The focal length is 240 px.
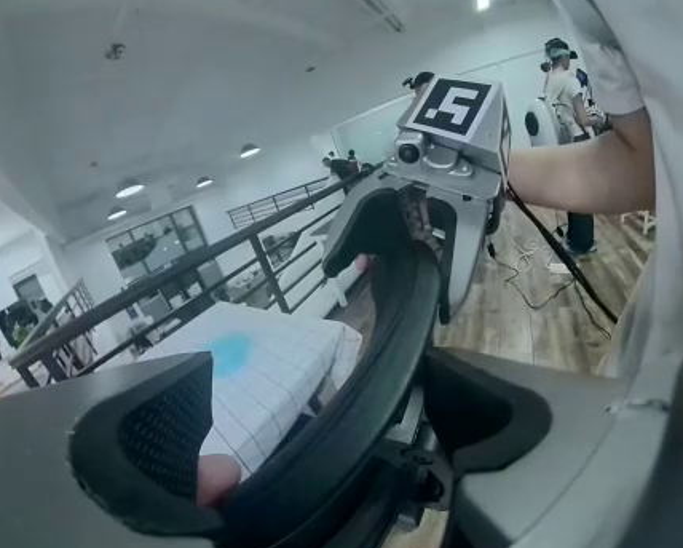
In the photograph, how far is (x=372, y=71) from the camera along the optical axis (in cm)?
403.6

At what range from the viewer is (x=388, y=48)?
11.683 ft

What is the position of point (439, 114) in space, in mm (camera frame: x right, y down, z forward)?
(84, -126, 165)

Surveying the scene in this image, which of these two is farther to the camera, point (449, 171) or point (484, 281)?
point (484, 281)

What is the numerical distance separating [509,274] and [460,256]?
2043 mm

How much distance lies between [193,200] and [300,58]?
14.958ft

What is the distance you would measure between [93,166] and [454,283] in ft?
18.159

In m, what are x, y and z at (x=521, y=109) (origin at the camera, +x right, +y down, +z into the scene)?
(3.392, -2.777, 3.280)

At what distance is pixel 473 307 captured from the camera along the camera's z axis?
1.646 m

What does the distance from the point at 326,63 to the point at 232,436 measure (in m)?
5.685

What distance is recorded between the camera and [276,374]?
0.625 m

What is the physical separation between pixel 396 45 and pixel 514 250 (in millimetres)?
4502

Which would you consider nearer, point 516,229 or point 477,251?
point 477,251

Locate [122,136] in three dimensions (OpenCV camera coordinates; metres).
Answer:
(-3.645, -2.152, 2.619)

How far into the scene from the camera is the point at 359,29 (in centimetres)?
298.7

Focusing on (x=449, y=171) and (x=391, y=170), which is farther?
(x=391, y=170)

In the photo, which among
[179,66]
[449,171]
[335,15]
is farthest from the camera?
[335,15]

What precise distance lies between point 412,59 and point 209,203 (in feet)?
19.994

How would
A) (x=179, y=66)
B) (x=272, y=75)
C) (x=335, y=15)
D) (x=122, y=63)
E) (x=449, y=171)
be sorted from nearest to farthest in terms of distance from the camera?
1. (x=449, y=171)
2. (x=122, y=63)
3. (x=179, y=66)
4. (x=335, y=15)
5. (x=272, y=75)

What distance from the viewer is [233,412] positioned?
535 mm

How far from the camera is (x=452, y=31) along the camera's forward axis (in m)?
2.897

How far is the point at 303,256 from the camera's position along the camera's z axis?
7.092 ft

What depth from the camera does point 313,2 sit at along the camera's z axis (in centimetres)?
197.6
